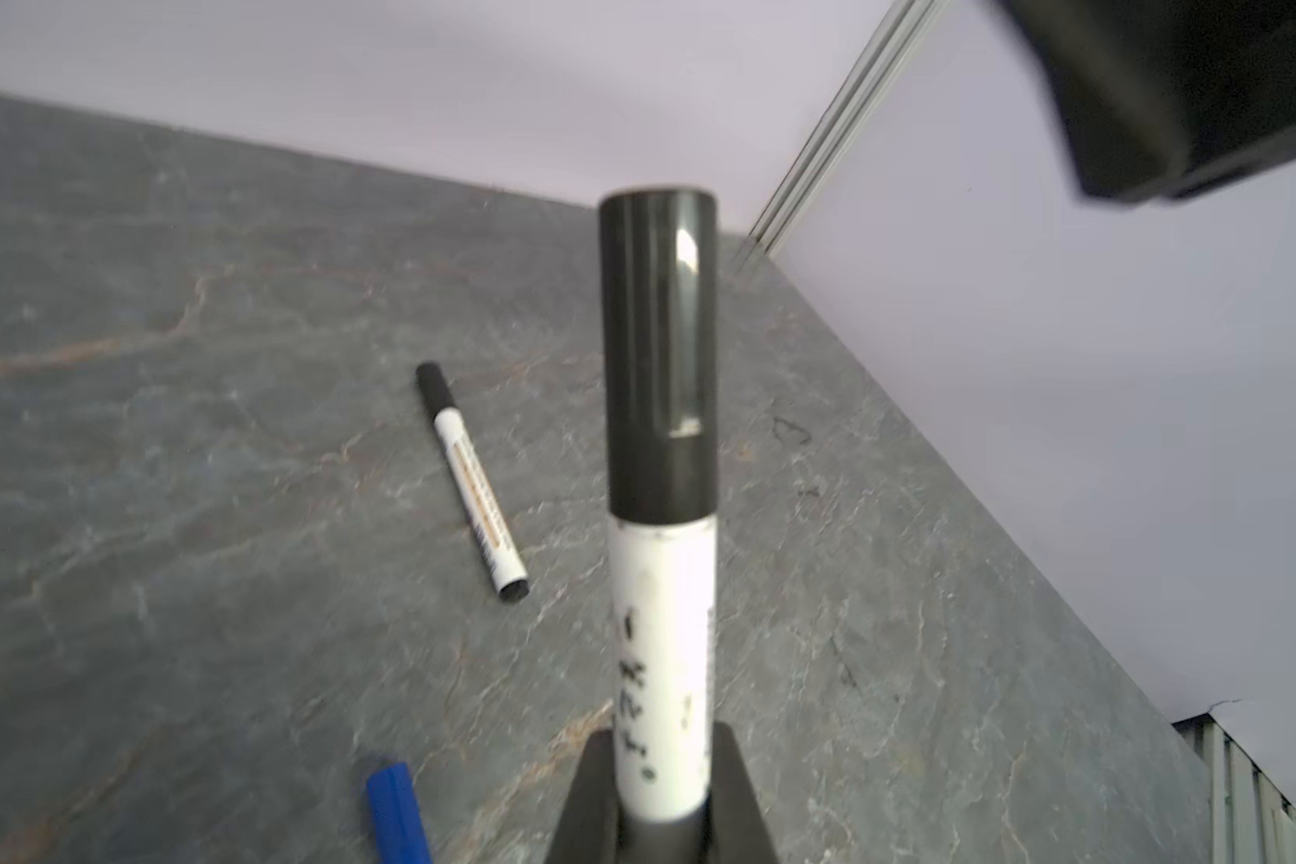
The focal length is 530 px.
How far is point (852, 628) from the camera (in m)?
0.351
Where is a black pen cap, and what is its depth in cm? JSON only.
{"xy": [660, 251], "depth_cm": 5.5}
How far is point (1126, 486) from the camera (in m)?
0.532
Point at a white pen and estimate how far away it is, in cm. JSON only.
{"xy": [504, 563], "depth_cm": 24.2}
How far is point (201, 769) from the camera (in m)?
0.166
